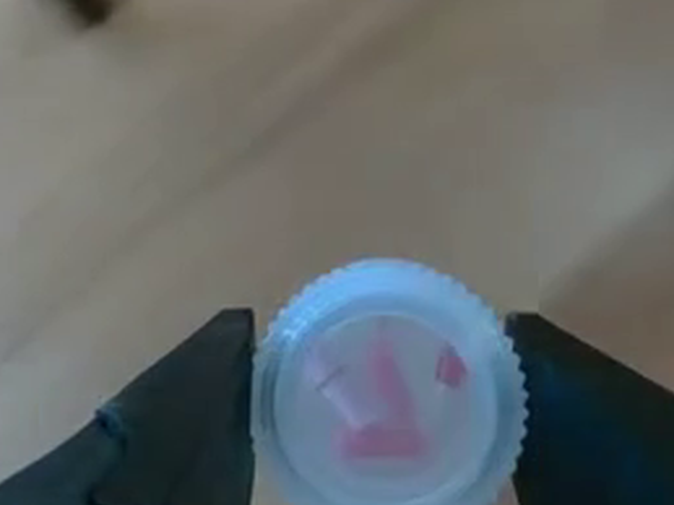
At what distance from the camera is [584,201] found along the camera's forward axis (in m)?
0.192

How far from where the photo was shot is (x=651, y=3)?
195mm

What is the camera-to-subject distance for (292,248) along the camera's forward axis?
18.9 centimetres

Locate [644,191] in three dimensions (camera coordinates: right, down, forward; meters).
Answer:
(0.070, -0.014, 0.193)

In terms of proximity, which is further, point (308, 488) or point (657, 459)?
point (308, 488)

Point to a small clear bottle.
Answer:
(386,402)

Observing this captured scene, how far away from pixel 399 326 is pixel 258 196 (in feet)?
0.340

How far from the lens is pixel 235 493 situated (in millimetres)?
86

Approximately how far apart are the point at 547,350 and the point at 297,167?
107 millimetres

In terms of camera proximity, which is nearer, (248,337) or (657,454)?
(657,454)

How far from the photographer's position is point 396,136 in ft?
0.628

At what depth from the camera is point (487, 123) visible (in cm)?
19.2

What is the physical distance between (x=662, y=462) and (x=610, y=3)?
0.494 ft

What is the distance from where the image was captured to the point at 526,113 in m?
0.193

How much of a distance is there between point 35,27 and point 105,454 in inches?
5.84

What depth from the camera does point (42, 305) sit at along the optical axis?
0.187m

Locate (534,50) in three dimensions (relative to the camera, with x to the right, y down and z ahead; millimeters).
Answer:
(46, -47, 194)

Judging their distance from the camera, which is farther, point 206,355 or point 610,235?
point 610,235
